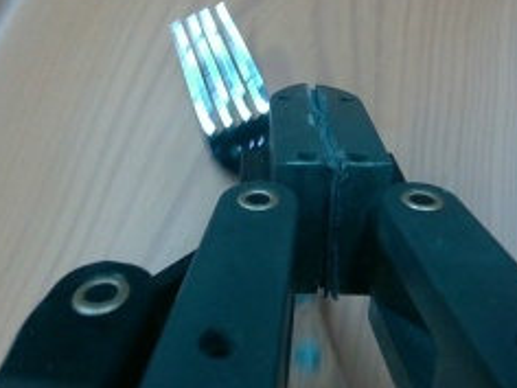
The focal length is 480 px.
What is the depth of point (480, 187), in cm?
13.1
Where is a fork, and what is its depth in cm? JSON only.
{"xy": [224, 82], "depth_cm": 15.6}
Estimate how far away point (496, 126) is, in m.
0.138
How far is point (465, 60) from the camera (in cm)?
15.0
